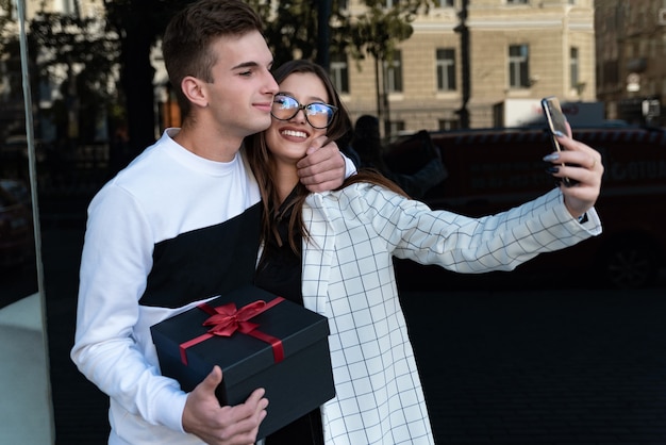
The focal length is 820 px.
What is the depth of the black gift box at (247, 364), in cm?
149.1
